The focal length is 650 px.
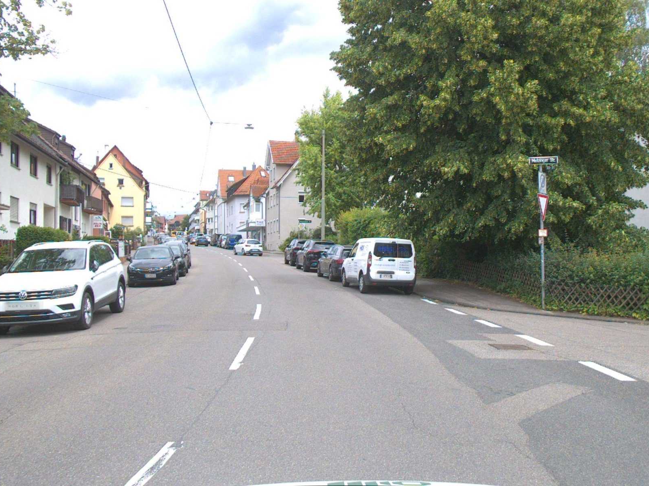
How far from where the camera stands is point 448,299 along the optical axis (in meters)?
20.4

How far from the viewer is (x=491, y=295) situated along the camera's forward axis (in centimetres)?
2102

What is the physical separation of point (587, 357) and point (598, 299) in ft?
29.0

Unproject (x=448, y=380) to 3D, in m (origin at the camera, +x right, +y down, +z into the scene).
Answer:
(1.43, 1.52, 7.55)

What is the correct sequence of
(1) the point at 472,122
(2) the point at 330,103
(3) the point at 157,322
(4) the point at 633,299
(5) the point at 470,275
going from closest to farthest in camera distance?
(3) the point at 157,322
(4) the point at 633,299
(1) the point at 472,122
(5) the point at 470,275
(2) the point at 330,103

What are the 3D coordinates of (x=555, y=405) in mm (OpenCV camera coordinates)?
(2292, 1537, 6447)

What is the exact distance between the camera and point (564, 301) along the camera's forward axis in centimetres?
1818

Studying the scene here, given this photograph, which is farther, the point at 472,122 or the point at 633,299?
the point at 472,122

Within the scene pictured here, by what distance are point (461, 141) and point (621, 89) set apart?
20.0ft

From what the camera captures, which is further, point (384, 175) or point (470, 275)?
point (470, 275)

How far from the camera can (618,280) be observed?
17.5m

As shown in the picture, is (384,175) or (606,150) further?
(384,175)

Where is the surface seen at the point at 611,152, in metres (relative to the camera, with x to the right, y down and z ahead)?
(9.12, -2.75, 20.54)

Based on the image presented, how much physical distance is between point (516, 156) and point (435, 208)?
3.35 m

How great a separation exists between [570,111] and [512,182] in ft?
8.77

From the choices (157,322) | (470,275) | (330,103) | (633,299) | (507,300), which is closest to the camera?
(157,322)

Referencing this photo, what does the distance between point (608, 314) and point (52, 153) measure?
3768 cm

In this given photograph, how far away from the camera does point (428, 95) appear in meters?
21.3

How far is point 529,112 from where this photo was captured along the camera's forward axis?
63.1ft

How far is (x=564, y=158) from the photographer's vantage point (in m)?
20.5

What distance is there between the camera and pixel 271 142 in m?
78.1

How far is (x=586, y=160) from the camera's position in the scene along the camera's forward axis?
20929mm

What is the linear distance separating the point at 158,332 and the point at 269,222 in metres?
68.2
